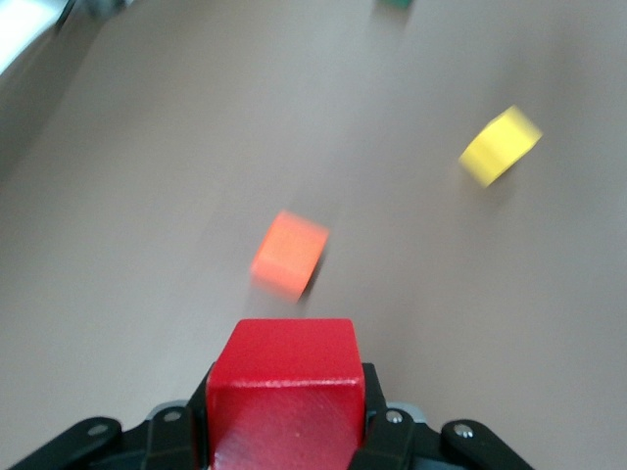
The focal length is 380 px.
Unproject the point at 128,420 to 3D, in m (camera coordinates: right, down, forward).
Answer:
(-0.151, 0.146, 0.302)

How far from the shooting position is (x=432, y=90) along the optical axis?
497 mm

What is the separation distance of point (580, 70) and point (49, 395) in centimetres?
76.1

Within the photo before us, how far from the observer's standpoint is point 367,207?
0.414 metres

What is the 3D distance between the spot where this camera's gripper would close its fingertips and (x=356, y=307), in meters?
0.210

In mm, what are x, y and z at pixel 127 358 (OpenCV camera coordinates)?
(-160, 101, 319)

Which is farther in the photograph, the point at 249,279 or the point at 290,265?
the point at 249,279

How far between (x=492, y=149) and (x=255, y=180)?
0.270 meters

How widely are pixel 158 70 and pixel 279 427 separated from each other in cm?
44.2

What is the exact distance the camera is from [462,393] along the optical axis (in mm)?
354

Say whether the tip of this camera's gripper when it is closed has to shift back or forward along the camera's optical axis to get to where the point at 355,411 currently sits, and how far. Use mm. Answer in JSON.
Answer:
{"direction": "back", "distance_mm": 46}

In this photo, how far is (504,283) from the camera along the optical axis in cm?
40.5

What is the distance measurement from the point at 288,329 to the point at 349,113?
365 mm

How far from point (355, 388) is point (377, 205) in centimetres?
31.4

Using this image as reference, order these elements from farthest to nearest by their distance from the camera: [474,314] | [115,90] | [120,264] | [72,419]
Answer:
[115,90] → [474,314] → [120,264] → [72,419]

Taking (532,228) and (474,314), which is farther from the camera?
(532,228)

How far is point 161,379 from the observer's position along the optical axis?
31.7 centimetres

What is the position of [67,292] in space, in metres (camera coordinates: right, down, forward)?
(-0.219, 0.047, 0.330)

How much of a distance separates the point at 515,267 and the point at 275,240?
0.268 metres

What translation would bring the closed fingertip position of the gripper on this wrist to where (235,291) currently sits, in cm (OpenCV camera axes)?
(-6.5, -1.3, 19.1)

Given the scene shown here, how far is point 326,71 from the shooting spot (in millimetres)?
479

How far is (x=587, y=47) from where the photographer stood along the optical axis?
0.586m

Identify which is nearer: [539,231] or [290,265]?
[290,265]

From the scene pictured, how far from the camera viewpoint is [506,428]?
34.8 centimetres

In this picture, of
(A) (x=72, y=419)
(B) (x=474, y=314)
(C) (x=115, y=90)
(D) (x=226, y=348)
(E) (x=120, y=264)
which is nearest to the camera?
(D) (x=226, y=348)

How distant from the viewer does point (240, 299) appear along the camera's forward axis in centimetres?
35.4

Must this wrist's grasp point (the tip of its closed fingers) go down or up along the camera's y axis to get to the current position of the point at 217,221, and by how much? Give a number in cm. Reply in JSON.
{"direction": "up", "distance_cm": 8.0}
